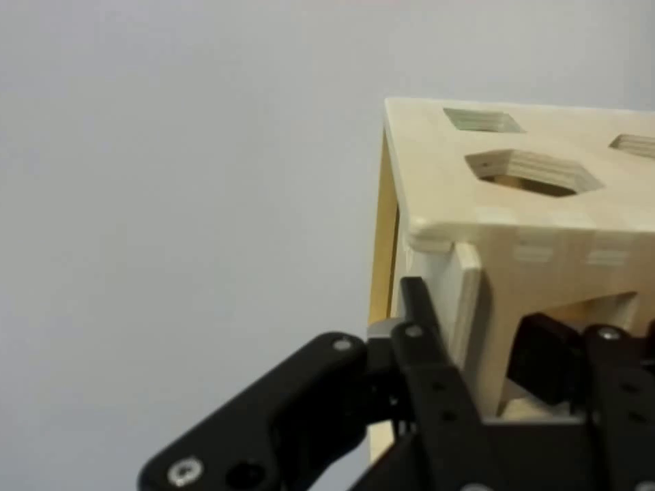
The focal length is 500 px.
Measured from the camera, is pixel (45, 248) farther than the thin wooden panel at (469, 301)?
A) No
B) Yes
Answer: B
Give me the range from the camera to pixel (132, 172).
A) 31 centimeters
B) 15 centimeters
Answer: A
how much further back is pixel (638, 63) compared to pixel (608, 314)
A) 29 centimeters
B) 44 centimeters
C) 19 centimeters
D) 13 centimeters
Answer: D
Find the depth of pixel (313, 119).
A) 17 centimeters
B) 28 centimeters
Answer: B
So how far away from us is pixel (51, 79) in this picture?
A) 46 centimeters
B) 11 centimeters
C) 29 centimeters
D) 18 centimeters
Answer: C
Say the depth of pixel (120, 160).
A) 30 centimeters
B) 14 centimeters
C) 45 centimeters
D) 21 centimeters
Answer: A
